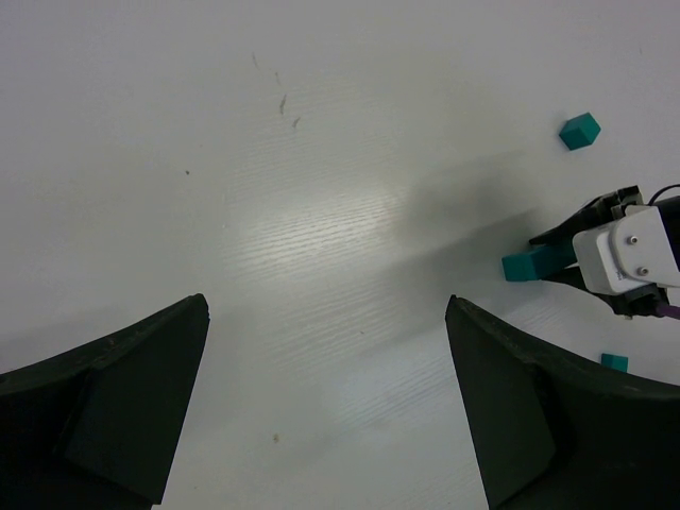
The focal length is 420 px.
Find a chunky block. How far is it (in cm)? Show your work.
Pixel: (534, 265)
Opposite edges: (535, 249), (543, 278)
Span in pixels = √((543 - 535)² + (278 - 249)²) = 30 px
Actual span ≈ 2.8 cm
Depth = focal length × actual span / span in pixels = 420 × 2.8 / 30 = 39.2 cm
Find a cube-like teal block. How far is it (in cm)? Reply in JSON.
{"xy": [581, 130], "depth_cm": 43.2}
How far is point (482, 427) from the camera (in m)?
0.114
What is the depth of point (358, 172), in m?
0.355
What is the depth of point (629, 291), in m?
0.255
